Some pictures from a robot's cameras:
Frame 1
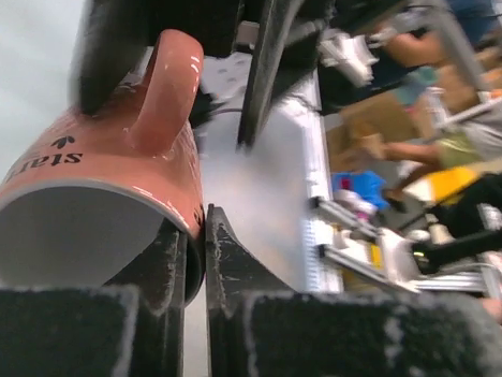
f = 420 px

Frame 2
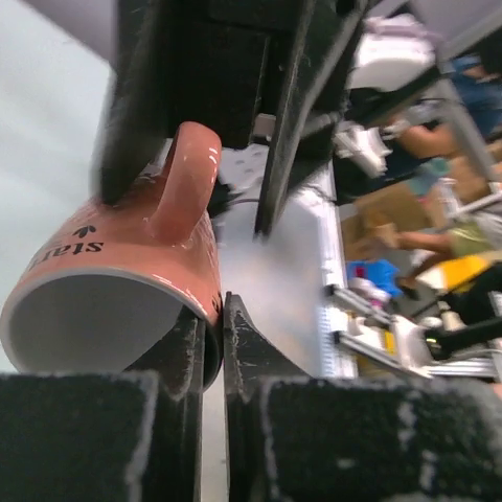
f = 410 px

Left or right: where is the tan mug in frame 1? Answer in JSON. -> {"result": "left"}
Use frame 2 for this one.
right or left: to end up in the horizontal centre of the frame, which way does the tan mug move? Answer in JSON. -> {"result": "right"}
